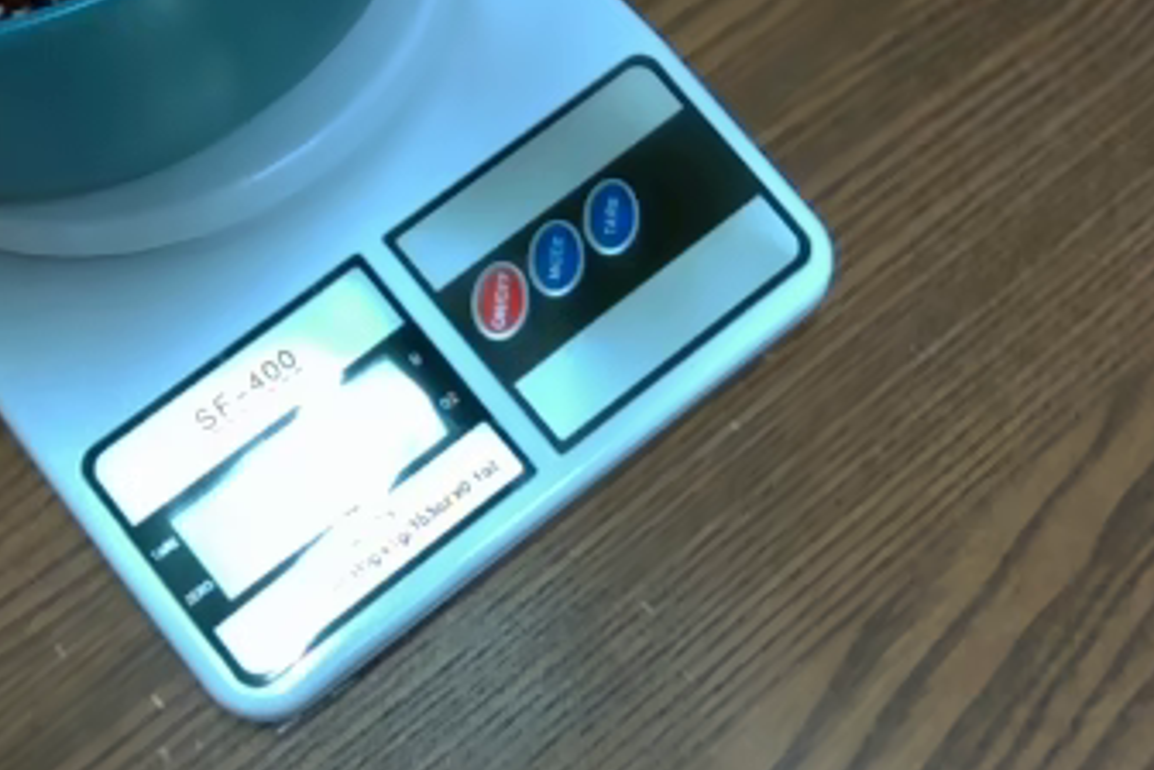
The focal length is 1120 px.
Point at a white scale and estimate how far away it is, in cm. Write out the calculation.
Location: (327, 348)
Edges: (35, 462), (634, 12)
Size in the image = √((634 - 35)² + (462 - 12)²) = 749 px
Actual size ≈ 15.1 cm
Depth = focal length · actual size / size in the image = 1120 · 15.1 / 749 = 22.6 cm
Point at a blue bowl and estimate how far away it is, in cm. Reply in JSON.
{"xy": [53, 101], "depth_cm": 15.8}
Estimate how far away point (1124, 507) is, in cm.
22.4
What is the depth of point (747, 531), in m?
0.225
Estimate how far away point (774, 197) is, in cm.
22.4
